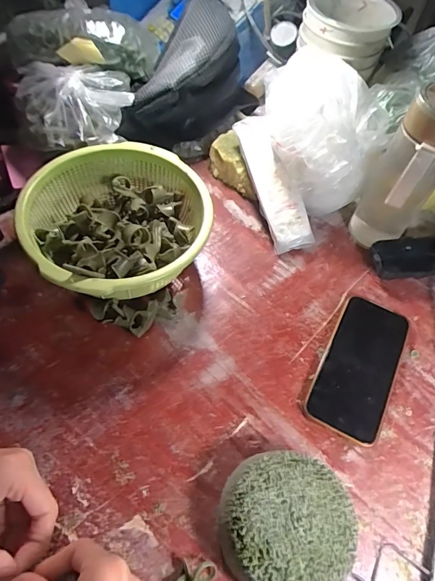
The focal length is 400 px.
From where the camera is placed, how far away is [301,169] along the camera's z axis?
50.1 centimetres

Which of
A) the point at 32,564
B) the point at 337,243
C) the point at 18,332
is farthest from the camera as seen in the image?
the point at 337,243

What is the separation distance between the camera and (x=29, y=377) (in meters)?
0.399

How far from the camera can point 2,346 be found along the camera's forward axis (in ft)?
1.348

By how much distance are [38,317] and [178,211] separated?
19.5 centimetres

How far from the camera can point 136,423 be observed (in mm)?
383

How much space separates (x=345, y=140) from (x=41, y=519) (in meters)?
0.448

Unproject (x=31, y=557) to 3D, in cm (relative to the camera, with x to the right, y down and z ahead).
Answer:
(-12.6, 18.0, 27.1)

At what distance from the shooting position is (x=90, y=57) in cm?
52.7

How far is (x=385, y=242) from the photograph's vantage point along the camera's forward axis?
505 millimetres

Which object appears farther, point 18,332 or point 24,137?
point 24,137

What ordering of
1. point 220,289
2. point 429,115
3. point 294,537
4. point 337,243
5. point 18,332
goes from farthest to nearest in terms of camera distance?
point 337,243 > point 220,289 > point 18,332 > point 429,115 > point 294,537

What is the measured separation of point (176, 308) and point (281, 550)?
246mm

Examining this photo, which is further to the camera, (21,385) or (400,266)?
(400,266)

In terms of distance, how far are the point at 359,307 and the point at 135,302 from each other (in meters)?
0.253

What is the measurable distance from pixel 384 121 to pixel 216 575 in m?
0.491

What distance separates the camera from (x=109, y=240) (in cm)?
40.9

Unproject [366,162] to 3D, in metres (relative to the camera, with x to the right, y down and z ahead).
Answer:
(0.176, -0.150, 0.474)

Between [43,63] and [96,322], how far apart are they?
1.184ft

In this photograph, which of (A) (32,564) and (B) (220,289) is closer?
(A) (32,564)

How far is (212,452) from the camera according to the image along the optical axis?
14.79 inches

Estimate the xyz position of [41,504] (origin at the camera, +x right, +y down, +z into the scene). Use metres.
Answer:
(-0.122, 0.149, 0.280)

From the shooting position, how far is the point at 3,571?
0.259m
